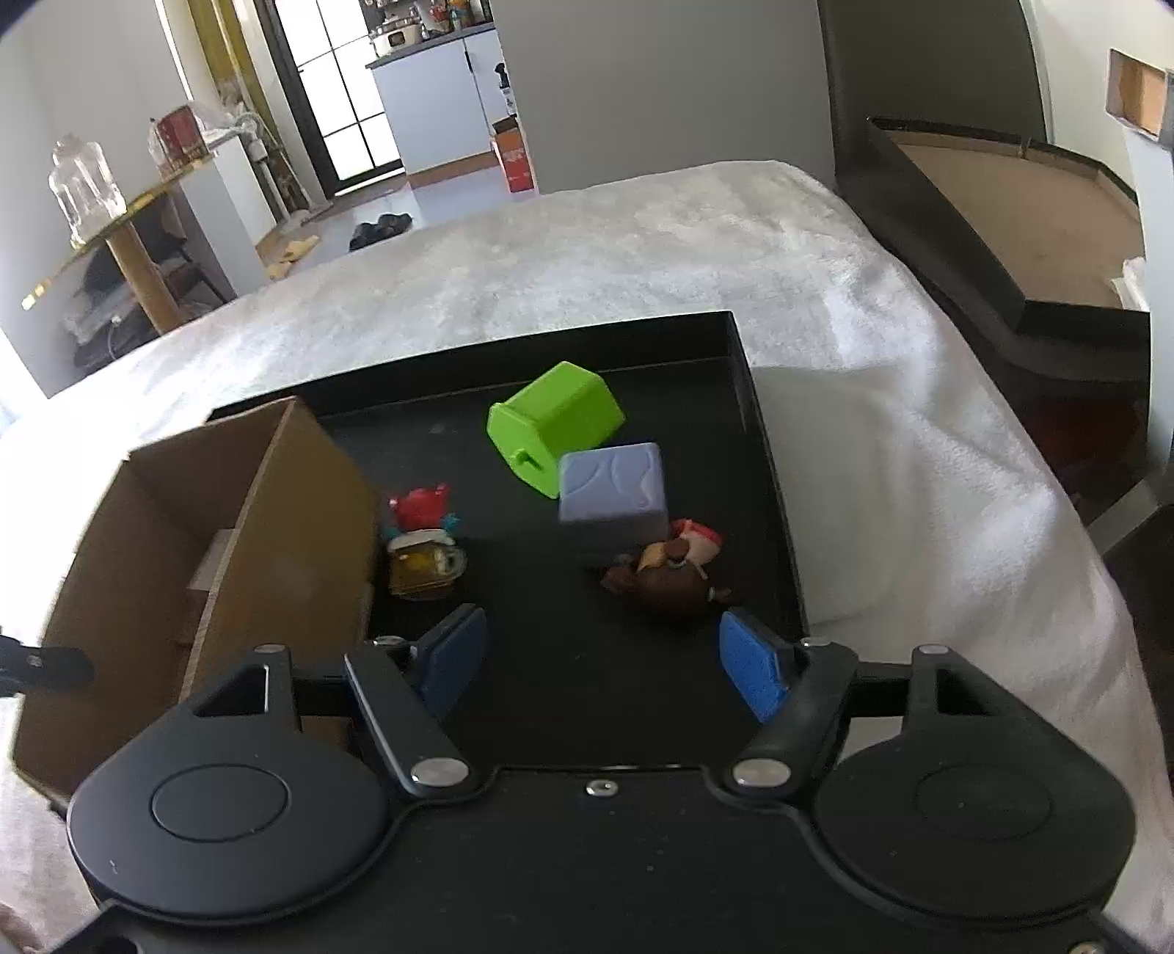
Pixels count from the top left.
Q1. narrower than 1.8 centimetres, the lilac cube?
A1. no

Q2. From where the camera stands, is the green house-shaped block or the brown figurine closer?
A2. the brown figurine

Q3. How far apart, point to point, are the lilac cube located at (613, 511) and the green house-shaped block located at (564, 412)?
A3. 5.8 centimetres

